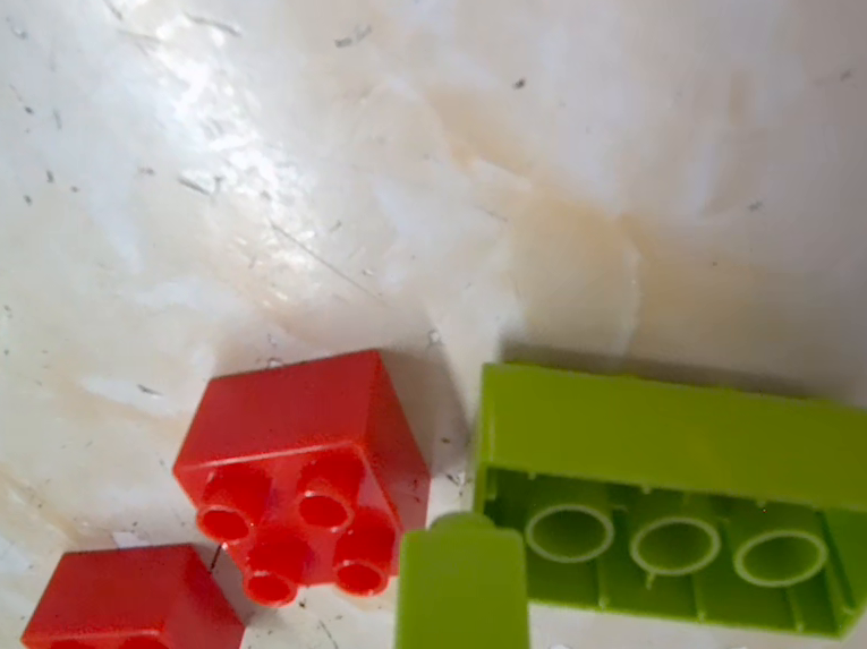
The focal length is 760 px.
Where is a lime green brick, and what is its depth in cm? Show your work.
Position in the image: (693, 504)
Opposite edges: (686, 620), (715, 388)
Apparent size = √((715 − 686)² + (620 − 388)²) = 234 px
Physical size ≈ 3.6 cm
Depth = focal length × physical size ÷ apparent size = 760 × 3.6 ÷ 234 = 11.7 cm
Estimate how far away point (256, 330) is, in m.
0.124
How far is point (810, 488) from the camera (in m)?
0.107
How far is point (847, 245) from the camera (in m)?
0.108
